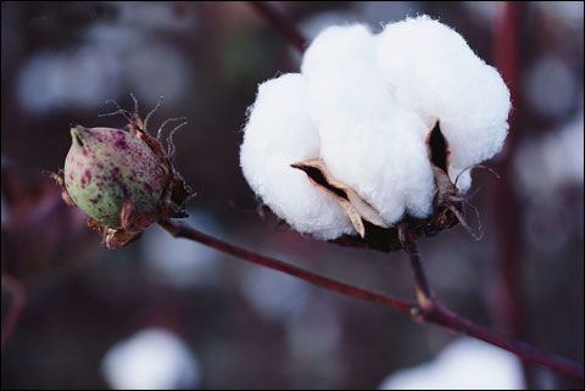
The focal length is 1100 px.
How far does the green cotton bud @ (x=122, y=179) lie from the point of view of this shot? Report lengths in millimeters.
In camera coordinates, the green cotton bud @ (x=122, y=179) has a depth of 337 millimetres.

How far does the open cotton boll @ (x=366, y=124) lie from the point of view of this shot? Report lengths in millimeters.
In camera coordinates, the open cotton boll @ (x=366, y=124) has a depth of 328 millimetres.

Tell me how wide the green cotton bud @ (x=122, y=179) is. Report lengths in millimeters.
A grasp on the green cotton bud @ (x=122, y=179) requires a jaw opening of about 40 millimetres.

